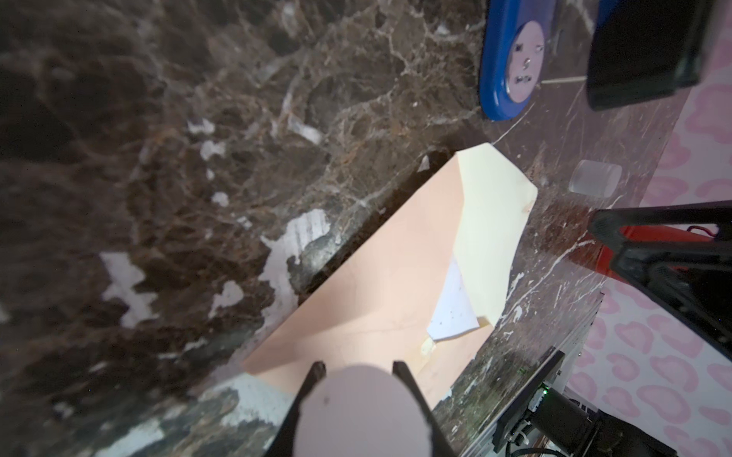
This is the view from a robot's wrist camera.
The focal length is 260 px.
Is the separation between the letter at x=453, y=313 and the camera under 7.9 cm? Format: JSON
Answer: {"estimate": false}
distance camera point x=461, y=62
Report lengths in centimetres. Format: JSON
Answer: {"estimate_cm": 10.4}
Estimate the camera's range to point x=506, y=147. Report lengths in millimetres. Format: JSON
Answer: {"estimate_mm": 146}
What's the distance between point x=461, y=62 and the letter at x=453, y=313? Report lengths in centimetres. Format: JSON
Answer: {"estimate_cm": 12.3}
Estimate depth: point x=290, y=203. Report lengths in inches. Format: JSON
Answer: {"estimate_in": 3.2}
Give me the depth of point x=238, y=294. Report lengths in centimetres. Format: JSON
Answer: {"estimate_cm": 8.0}
